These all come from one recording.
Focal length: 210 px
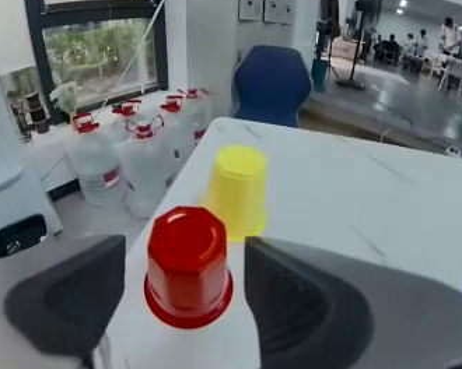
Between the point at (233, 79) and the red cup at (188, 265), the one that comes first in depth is the red cup at (188, 265).
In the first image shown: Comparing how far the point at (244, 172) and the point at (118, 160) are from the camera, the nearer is the point at (244, 172).
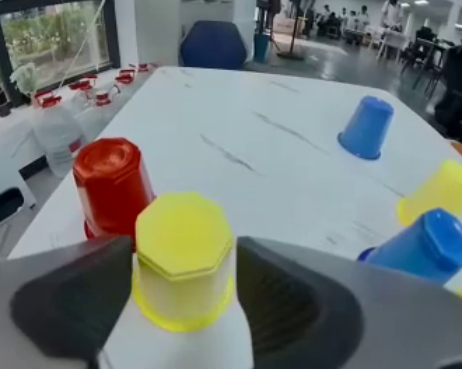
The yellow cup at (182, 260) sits 4.3 in from the camera.
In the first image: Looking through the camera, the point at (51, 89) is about 35.3 in away.
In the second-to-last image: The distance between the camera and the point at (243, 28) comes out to 41.4 in.
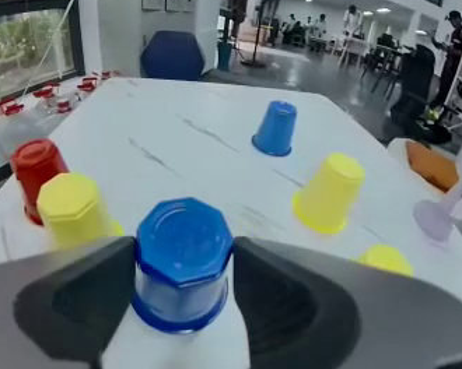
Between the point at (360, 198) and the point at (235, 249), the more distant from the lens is the point at (360, 198).
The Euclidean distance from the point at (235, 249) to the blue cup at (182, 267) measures 1.1 in.
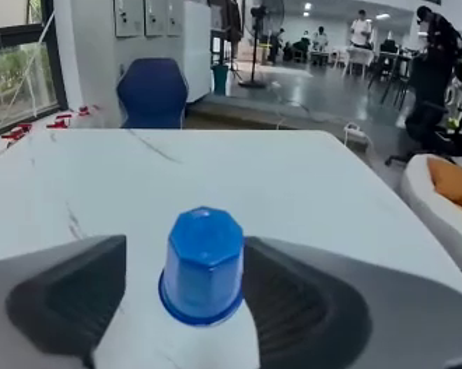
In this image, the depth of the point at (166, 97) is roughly 44.7 in.
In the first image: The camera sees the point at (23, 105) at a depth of 32.6 in.
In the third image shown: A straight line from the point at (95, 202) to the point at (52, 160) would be 3.0 in long.
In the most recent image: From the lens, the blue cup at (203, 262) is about 5.0 in away.
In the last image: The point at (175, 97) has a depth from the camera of 45.2 in.
